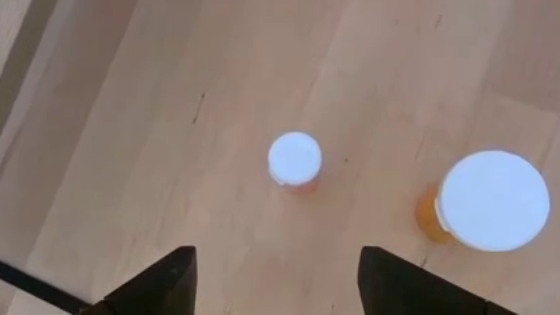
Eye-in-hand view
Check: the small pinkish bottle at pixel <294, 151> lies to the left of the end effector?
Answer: No
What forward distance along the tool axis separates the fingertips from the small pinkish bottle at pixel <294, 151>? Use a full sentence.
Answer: The approach depth from the fingertips to the small pinkish bottle at pixel <294, 151> is about 11.9 centimeters.
